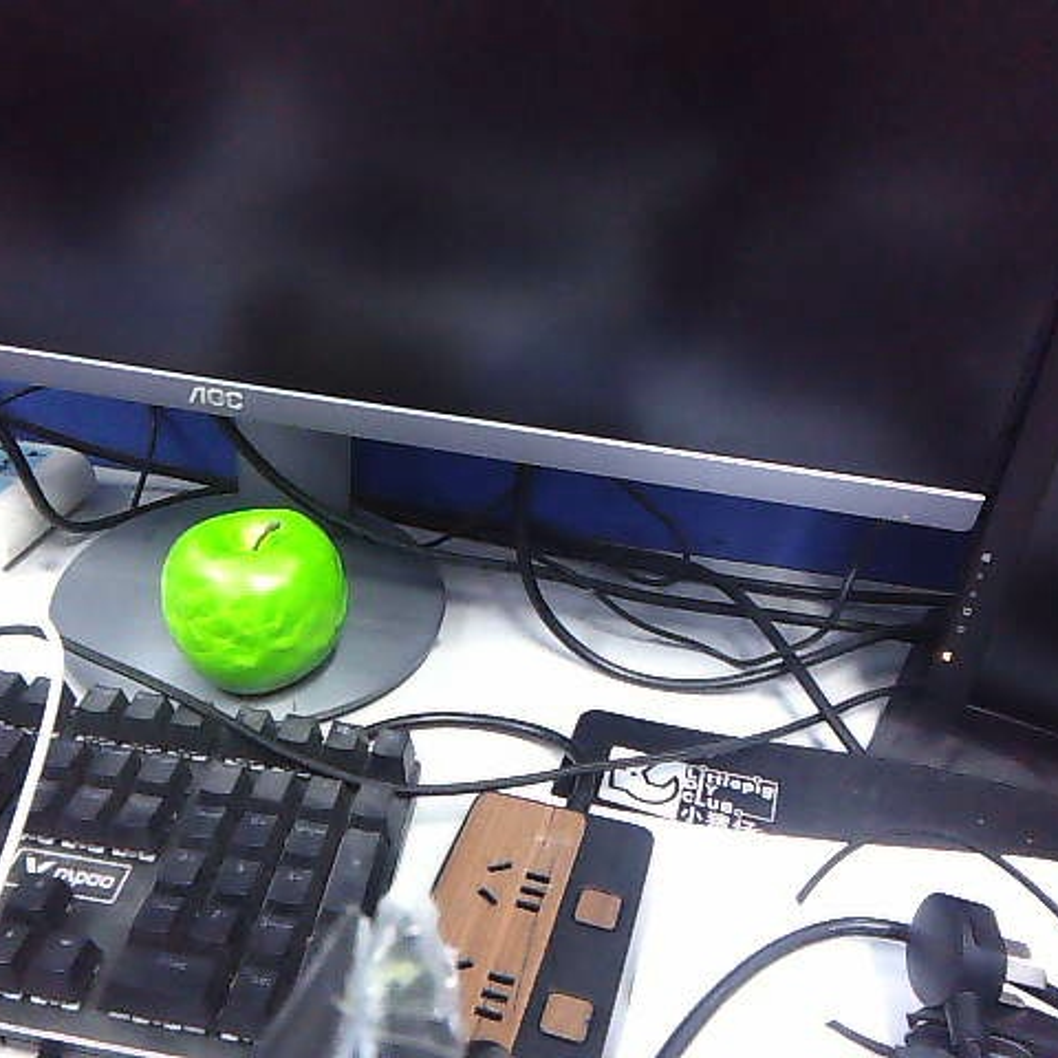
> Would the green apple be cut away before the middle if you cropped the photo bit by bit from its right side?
no
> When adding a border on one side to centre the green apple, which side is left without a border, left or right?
right
